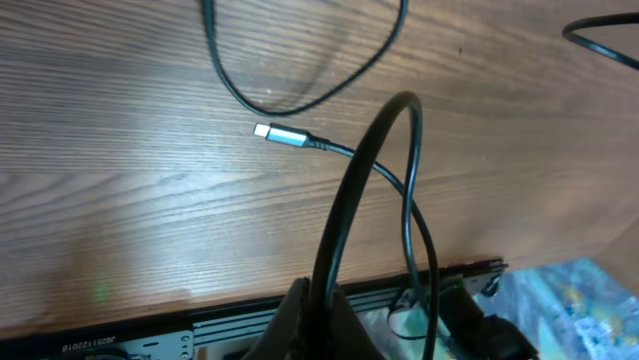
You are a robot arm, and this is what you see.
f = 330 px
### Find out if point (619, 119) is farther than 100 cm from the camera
No

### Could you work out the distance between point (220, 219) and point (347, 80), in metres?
0.178 m

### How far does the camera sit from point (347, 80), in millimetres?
269 mm

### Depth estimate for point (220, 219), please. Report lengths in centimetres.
31.8 cm

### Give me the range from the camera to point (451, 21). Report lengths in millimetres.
267 mm

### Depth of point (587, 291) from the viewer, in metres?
0.847 m

